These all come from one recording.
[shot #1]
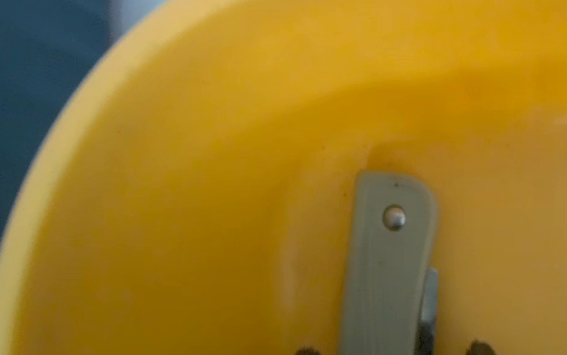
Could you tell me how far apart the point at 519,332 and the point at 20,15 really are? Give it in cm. 14.3
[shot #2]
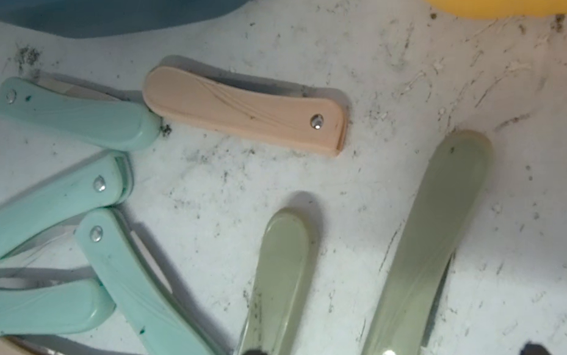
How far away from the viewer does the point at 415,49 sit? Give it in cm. 16.2
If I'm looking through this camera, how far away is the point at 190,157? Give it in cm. 21.2
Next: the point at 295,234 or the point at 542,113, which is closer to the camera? point at 542,113
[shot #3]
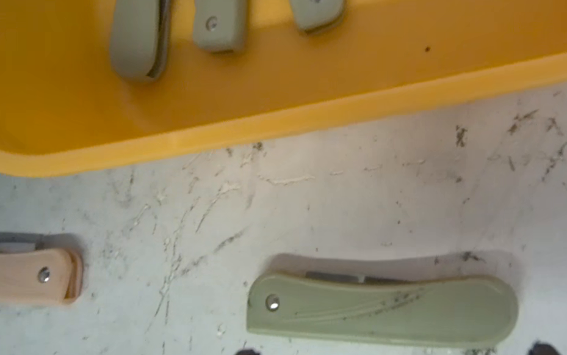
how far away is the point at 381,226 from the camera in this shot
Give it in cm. 16.1
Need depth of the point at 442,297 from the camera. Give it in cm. 14.6
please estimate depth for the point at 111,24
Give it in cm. 19.9
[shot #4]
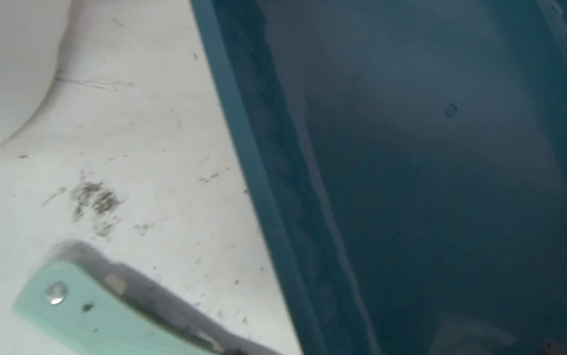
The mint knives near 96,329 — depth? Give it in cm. 16.9
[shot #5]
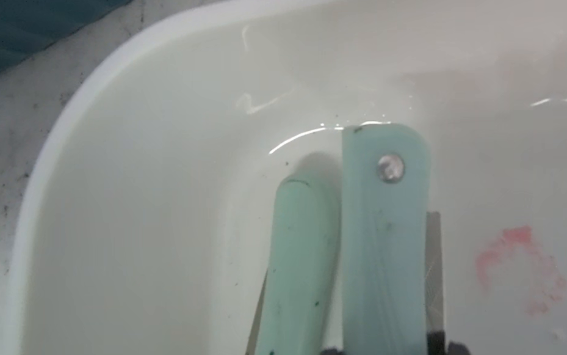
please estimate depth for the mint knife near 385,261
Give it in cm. 9.6
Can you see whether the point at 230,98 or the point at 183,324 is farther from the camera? point at 183,324
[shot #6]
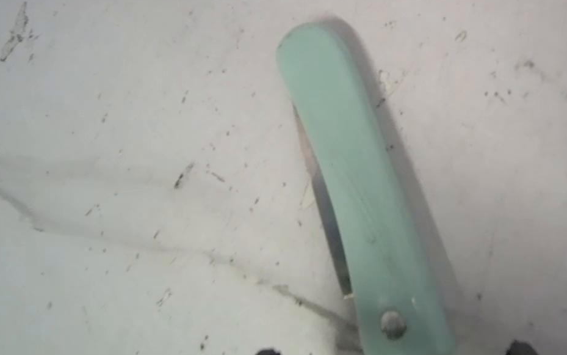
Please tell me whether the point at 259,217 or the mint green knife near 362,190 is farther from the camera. point at 259,217
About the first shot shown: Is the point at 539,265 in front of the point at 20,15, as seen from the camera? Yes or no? Yes.
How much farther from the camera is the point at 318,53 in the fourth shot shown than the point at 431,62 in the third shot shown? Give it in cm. 2.7
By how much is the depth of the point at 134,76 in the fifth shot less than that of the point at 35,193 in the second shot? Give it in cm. 13.0
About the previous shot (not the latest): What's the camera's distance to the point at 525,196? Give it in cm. 11.8
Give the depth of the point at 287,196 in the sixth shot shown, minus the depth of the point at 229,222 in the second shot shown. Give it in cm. -7.0
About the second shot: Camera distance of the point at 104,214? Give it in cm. 22.2
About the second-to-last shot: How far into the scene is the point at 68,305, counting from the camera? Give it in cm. 12.2
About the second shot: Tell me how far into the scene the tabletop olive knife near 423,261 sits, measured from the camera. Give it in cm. 15.2
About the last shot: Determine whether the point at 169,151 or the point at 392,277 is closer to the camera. point at 392,277
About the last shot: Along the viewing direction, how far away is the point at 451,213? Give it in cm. 10.3
